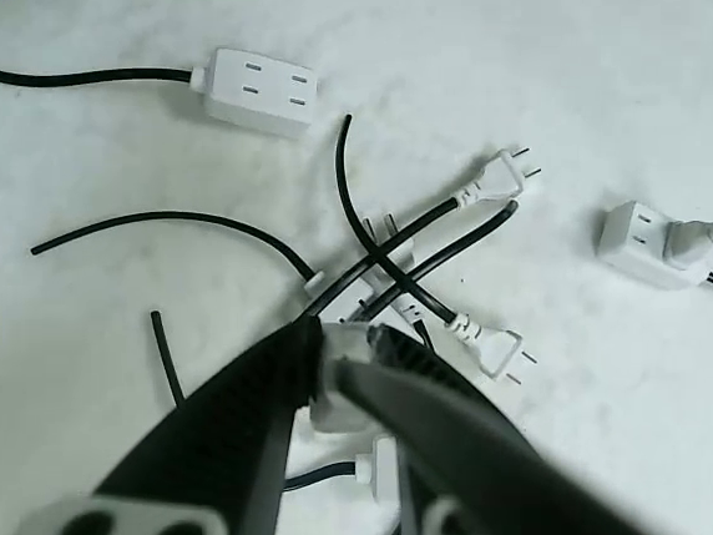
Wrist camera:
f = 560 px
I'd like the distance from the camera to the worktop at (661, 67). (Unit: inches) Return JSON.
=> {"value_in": 12.6}
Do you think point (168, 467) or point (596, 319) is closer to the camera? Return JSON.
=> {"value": "point (168, 467)"}
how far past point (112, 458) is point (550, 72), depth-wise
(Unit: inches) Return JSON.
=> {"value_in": 3.2}
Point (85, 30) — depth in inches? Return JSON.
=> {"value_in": 10.6}
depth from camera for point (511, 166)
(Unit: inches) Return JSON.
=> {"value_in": 10.9}
